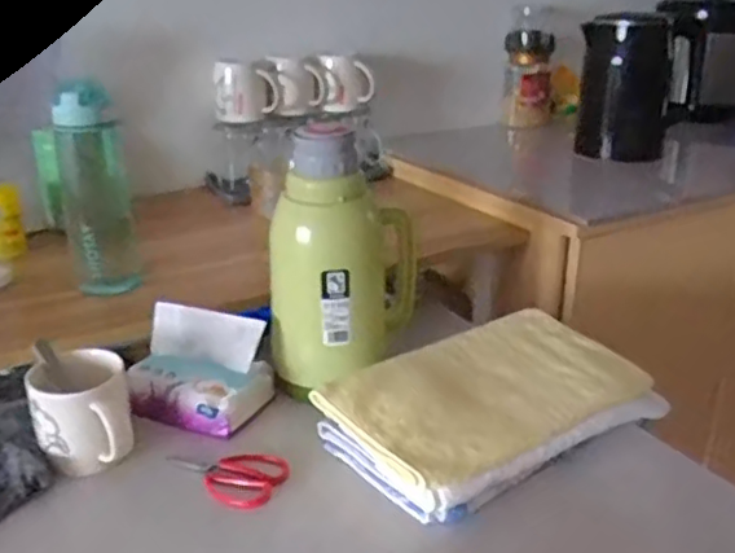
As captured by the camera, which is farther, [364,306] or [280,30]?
[280,30]

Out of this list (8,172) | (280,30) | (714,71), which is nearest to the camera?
(8,172)

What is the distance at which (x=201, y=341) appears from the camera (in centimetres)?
80.0

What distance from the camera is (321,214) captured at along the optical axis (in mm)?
755

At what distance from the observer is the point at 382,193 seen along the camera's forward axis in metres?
1.322

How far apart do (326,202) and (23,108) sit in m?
0.554

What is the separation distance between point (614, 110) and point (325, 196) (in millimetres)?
724

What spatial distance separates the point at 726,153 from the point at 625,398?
3.039ft

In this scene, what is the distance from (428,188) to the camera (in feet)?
4.055

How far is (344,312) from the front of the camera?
778 millimetres

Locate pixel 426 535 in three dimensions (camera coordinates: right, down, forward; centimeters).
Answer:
(5.0, 22.1, 64.4)

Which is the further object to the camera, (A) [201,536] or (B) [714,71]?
(B) [714,71]

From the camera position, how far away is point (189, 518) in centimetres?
65.7

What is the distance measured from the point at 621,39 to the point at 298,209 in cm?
69.8

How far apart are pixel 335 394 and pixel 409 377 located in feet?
0.265

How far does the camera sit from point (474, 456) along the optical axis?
25.95 inches

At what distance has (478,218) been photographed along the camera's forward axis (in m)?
1.164

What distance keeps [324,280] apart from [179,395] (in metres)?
0.187

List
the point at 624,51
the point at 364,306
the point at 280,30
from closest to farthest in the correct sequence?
the point at 364,306
the point at 624,51
the point at 280,30

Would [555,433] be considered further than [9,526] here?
Yes

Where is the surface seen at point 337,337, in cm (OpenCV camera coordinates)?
(-3.2, 6.4, 78.9)

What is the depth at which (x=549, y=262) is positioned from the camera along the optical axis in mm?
1055

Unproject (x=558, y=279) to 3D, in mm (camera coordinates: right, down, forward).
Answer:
(270, 4, 1063)
